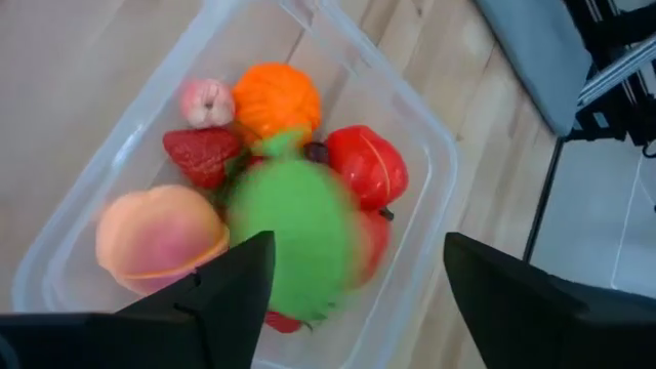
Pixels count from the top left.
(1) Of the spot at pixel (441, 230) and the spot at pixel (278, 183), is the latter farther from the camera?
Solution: No.
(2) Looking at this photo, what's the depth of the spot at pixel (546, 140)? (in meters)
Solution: That's 0.420 metres.
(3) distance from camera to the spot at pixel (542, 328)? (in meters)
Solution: The spot at pixel (542, 328) sits about 0.064 metres away.
